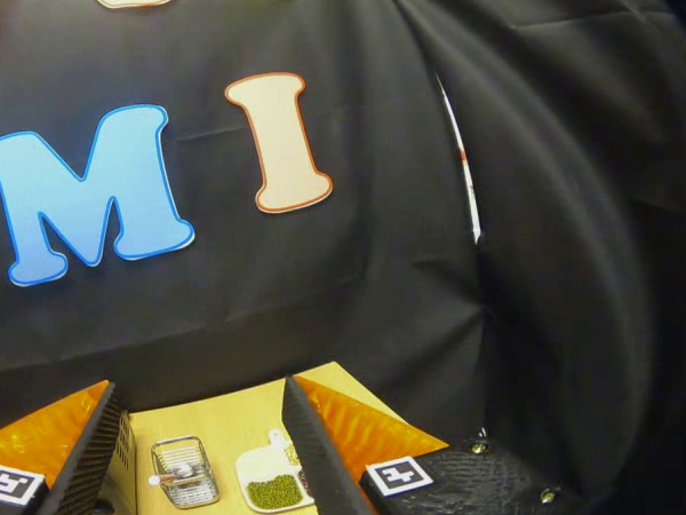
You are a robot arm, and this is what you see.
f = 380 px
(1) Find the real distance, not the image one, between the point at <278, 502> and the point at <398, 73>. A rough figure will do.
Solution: 93 centimetres.
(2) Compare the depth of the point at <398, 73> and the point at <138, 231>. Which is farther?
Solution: The point at <398, 73>.
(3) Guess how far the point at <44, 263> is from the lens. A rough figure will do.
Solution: 47 centimetres.
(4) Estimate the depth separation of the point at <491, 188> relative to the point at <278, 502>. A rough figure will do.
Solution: 37 centimetres.
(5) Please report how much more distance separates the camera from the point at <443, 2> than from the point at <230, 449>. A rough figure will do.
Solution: 16 centimetres.
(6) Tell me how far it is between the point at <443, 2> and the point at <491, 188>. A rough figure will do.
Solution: 50 centimetres.
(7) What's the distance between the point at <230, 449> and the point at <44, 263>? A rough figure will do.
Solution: 49 centimetres.
